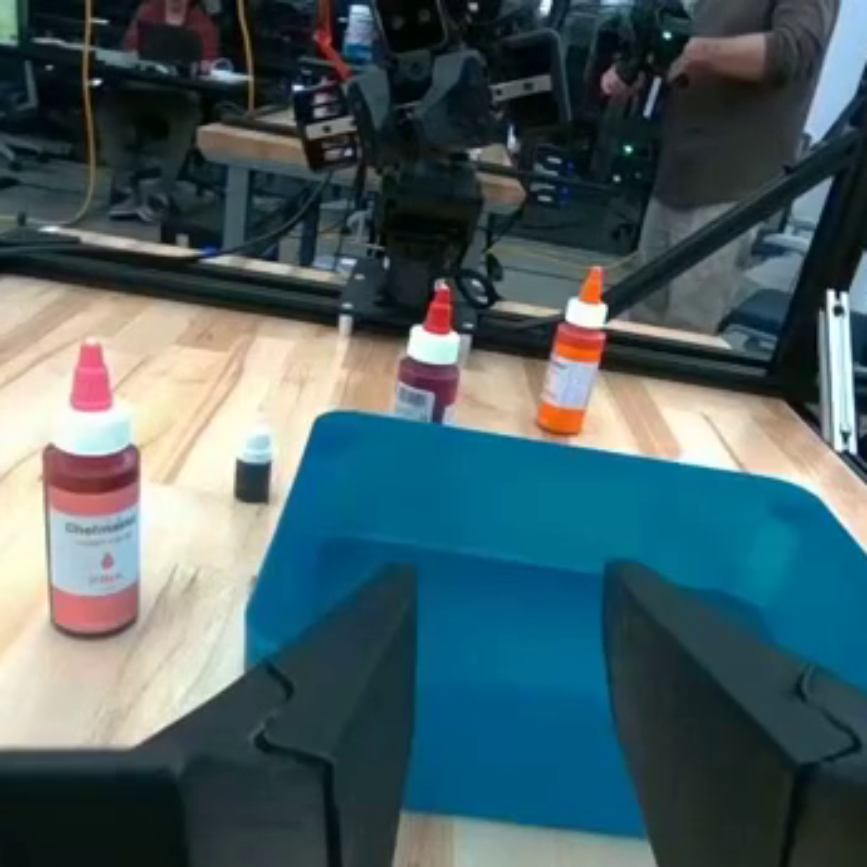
Query: Panning which way, right or left, would bring the white cap at pixel (x=255, y=453) through the centre of the view before it exits? Format: JSON
Result: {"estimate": "left"}
Query: Would the white cap at pixel (x=255, y=453) have to move rightward in the picture to reach its centre? Format: JSON
Result: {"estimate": "yes"}
